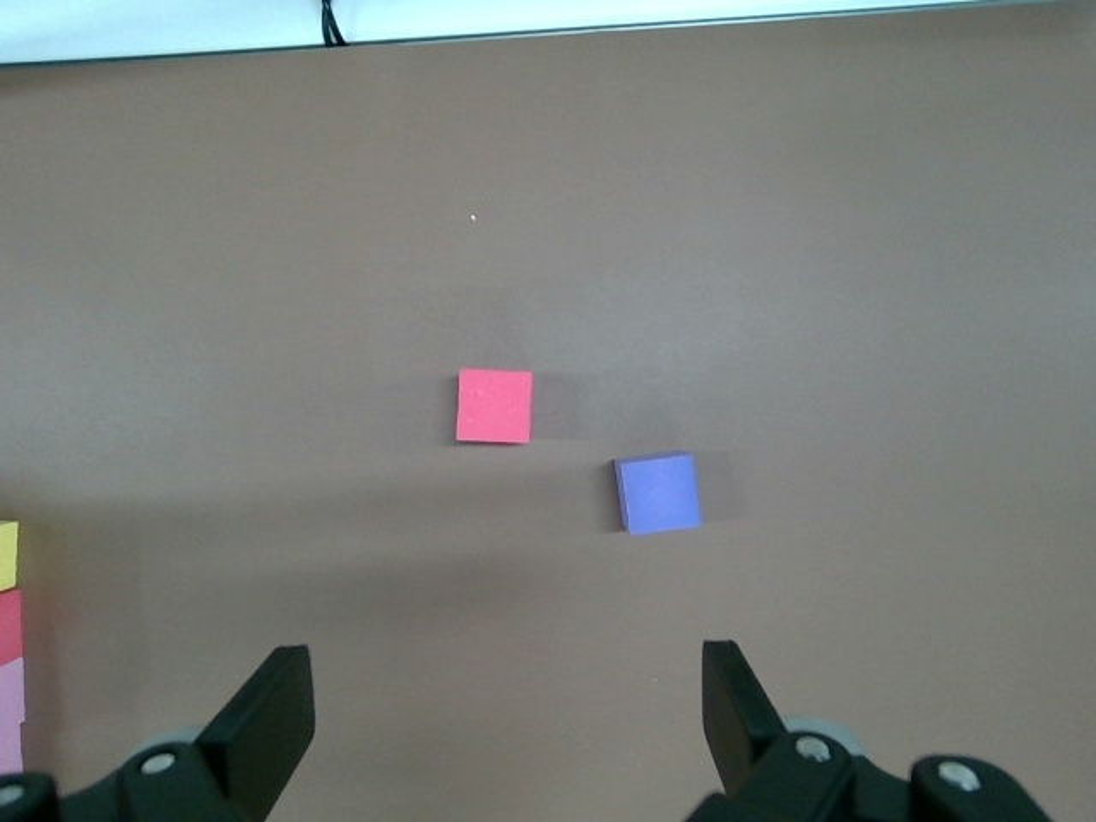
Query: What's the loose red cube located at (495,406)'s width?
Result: Around 6.0 cm
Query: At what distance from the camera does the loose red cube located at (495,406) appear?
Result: Around 54.3 cm
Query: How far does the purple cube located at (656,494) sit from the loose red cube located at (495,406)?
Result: Around 15.0 cm
